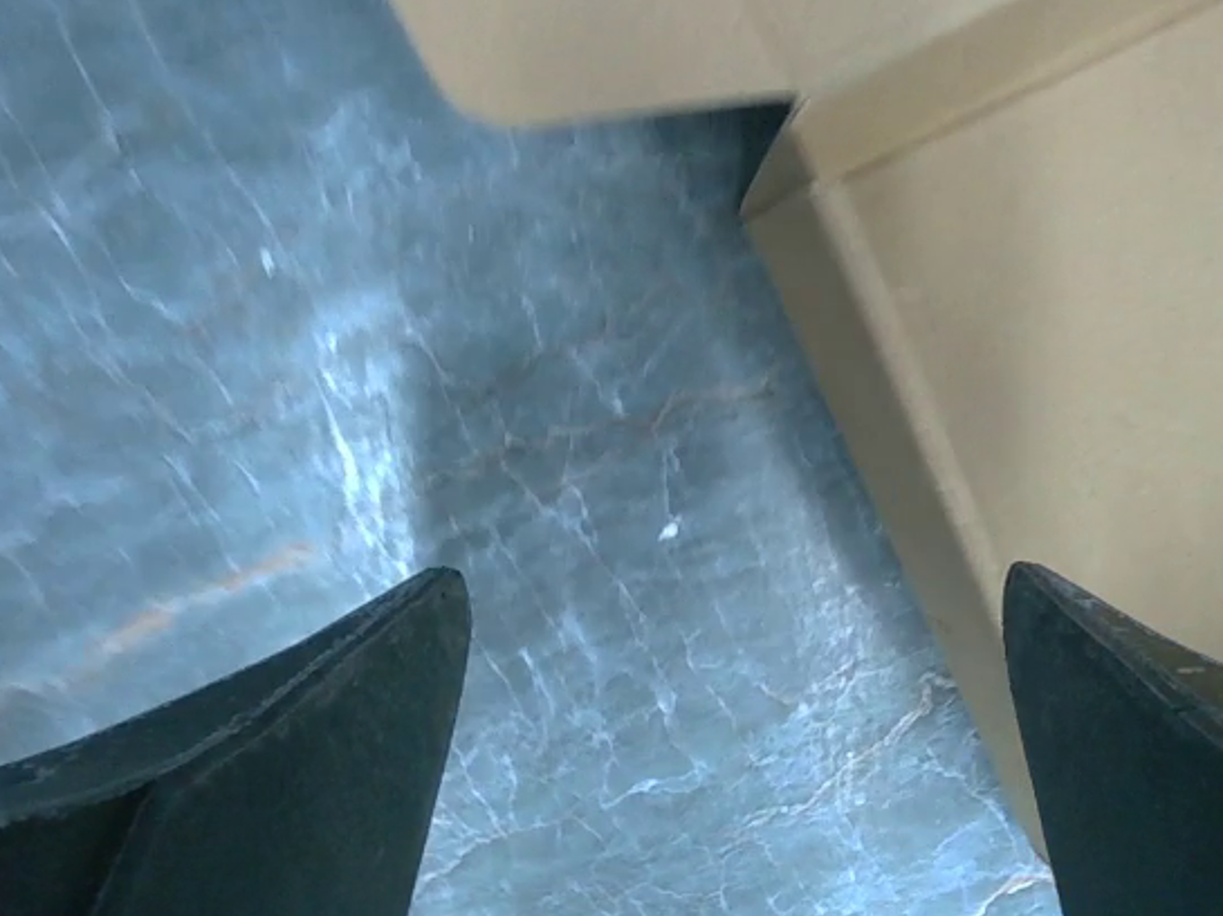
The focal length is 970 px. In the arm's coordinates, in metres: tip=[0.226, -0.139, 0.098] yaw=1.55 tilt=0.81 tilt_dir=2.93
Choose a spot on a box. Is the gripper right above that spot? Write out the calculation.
Box: pixel (1215, 203)
Going straight down, the gripper lands at: (663, 516)
Error right in the picture ≈ 0.144 m
Error up in the picture ≈ 0.078 m
Picture right, in the arm's axes = (cos(yaw), sin(yaw)) = (cos(1.55), sin(1.55)) = (0.021, 1.000)
Picture up, in the arm's axes = (-sin(yaw), cos(yaw)) = (-1.000, 0.021)
Move = error right × picture right + error up × picture up = 0.144 × (0.021, 1.000) + 0.078 × (-1.000, 0.021) = (-0.075, 0.146) m
New position = tip + move = (0.226, -0.139) + (-0.075, 0.146) = (0.151, 0.007) m
Length of the move = √((-0.075)² + 0.146²) = 0.164 m
Lined up (within 0.02 m)? 0.164 ≥ 0.02, so no
